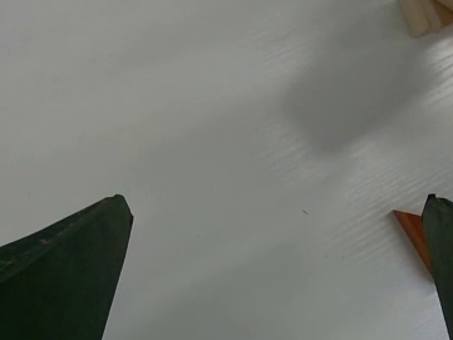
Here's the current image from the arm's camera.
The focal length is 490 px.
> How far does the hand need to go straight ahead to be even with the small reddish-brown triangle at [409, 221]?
82 mm in the pointing direction.
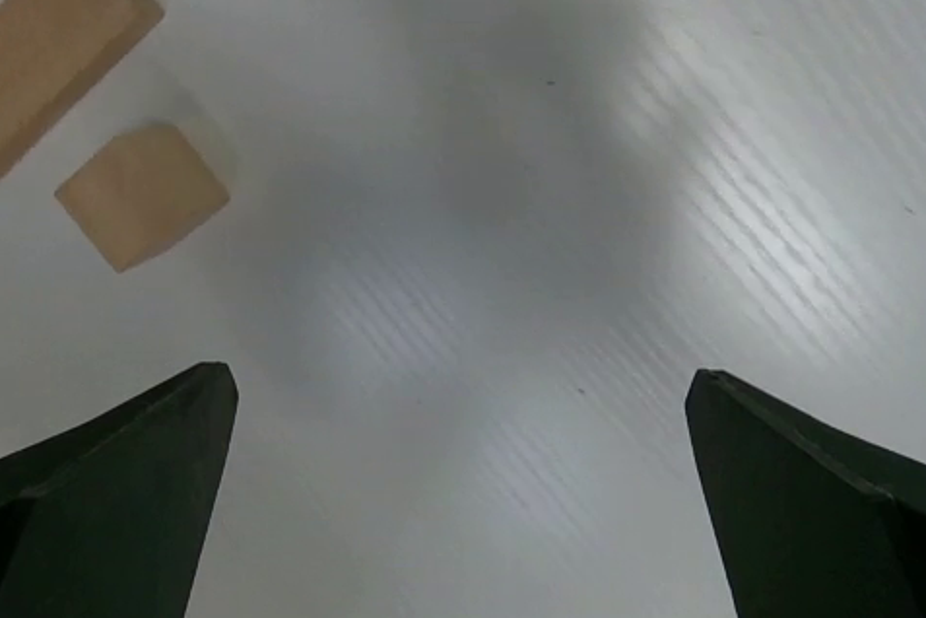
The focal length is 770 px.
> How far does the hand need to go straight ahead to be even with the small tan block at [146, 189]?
80 mm in the pointing direction.
